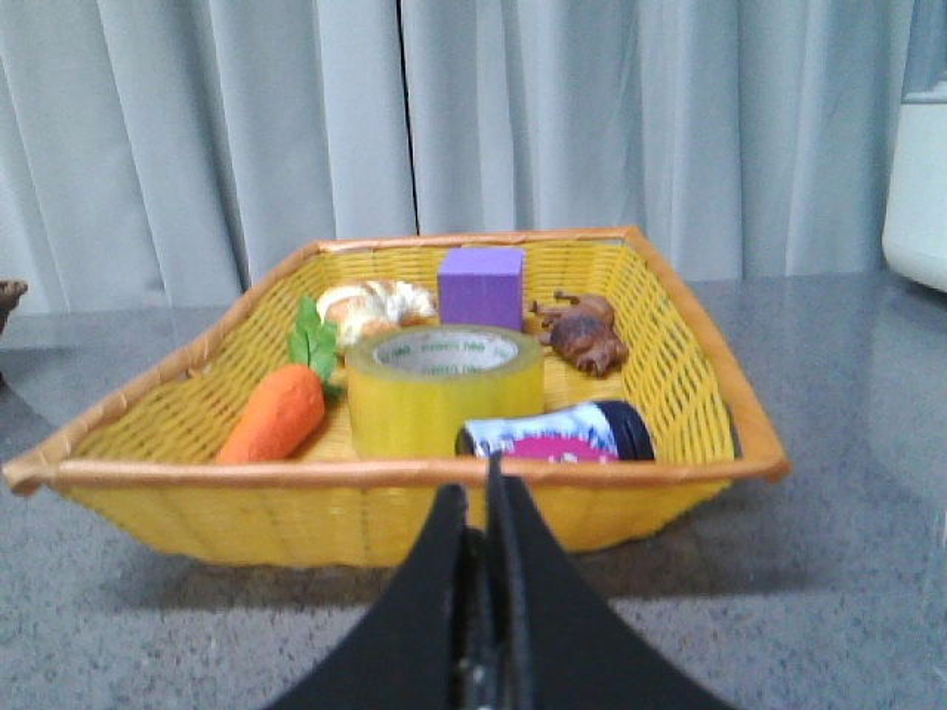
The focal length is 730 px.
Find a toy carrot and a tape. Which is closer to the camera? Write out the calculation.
Toy carrot: at (284, 410), depth ≈ 39.6 cm
Tape: at (422, 380), depth ≈ 35.6 cm
Depths: 35.6 < 39.6
Closer: tape
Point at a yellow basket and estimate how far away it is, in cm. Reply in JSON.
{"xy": [145, 444], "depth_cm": 34.1}
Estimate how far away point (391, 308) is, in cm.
55.5
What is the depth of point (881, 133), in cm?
70.4
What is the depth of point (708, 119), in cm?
70.6
